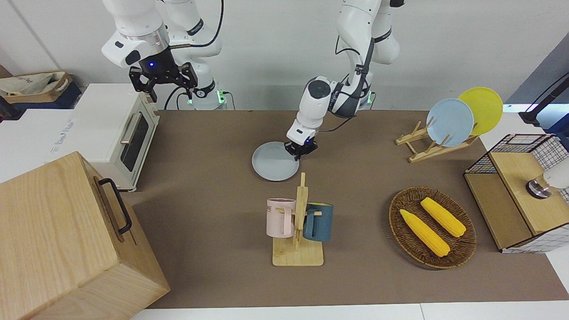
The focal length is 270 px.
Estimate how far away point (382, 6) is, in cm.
87.2
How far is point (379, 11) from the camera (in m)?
0.98
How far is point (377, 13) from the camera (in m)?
0.99
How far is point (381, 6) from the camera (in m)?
0.88
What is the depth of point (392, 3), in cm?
84.3
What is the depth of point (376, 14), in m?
1.00
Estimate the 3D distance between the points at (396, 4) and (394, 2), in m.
0.01
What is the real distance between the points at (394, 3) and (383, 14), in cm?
15.9
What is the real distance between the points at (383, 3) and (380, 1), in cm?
1.2
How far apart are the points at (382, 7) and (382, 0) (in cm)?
3.1
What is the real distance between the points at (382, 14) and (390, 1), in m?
0.16
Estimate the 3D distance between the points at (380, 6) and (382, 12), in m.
0.12
